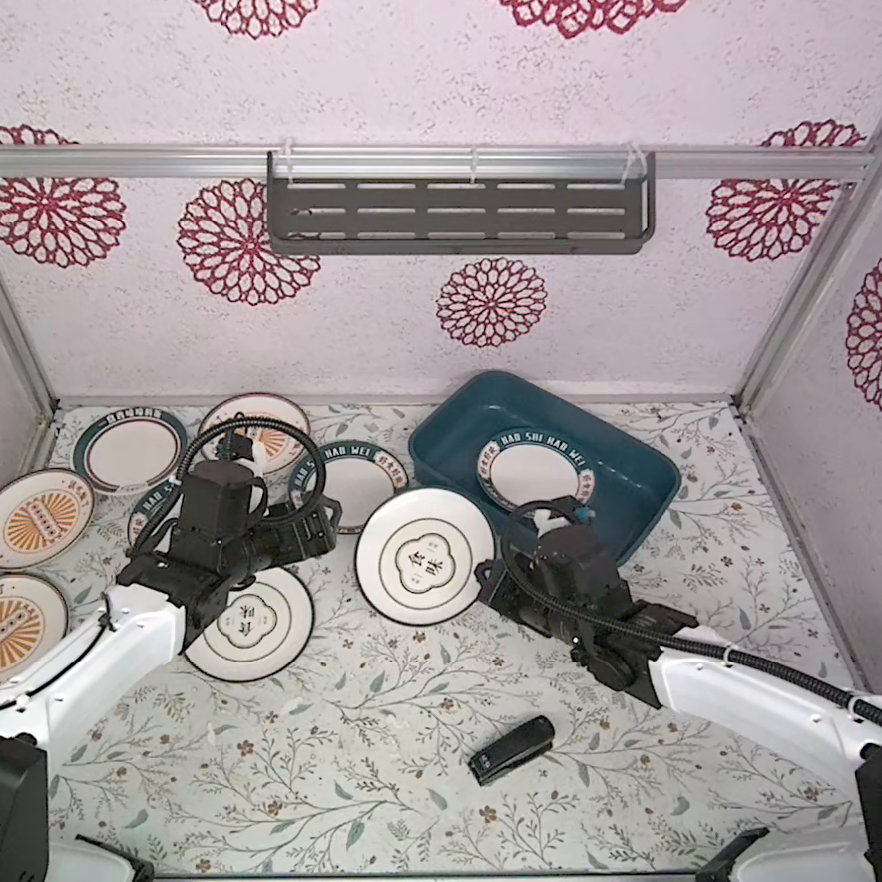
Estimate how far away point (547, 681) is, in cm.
93.1
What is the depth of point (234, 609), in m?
1.00
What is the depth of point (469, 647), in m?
0.96
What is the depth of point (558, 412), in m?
1.17
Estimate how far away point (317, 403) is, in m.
1.25
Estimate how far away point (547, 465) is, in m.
1.15
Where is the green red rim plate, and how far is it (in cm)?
(122, 451), 117.0 cm
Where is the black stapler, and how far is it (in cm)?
(541, 730), 84.9 cm
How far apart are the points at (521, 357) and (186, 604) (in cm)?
81.3
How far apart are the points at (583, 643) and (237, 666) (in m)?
0.46
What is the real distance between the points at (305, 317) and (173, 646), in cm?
68.7
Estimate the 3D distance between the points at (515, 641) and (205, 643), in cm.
40.4
